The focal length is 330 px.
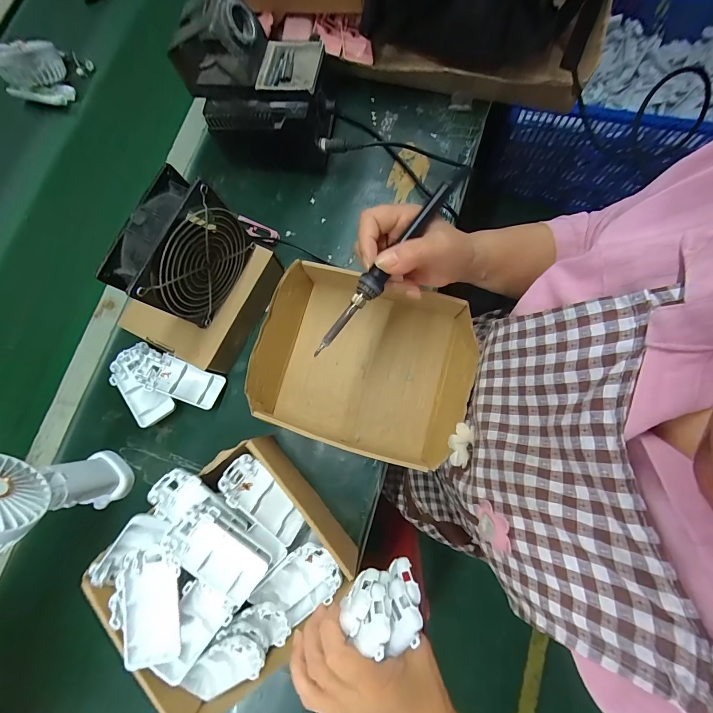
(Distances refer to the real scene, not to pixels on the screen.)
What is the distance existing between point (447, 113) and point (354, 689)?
659 millimetres

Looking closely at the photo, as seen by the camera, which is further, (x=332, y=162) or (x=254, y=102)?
(x=332, y=162)

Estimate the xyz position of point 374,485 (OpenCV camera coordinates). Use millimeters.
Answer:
(22, 153, 394)

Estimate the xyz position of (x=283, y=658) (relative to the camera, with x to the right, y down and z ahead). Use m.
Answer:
(-0.069, 0.285, 0.318)

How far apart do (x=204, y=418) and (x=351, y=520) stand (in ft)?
0.727

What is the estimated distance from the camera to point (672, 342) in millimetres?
177

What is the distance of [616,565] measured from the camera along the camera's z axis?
7.15 inches

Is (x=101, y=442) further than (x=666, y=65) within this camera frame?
No

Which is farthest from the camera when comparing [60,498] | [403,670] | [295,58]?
[295,58]

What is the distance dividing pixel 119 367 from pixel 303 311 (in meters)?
0.241

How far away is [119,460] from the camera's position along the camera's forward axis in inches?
16.49

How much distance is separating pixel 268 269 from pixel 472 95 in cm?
37.8

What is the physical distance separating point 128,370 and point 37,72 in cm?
50.5

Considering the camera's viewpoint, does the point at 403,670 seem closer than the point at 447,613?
Yes

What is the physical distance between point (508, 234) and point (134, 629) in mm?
520

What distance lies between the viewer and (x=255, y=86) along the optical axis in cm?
38.9

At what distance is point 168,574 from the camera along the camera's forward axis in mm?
317

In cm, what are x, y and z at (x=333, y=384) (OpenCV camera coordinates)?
(-2.9, 3.5, 41.9)

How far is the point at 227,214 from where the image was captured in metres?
0.330

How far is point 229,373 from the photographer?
429 millimetres

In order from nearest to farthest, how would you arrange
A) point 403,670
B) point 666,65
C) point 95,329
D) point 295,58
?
point 403,670 → point 295,58 → point 95,329 → point 666,65

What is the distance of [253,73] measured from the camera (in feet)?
1.228

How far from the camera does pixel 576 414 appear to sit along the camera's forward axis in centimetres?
21.8
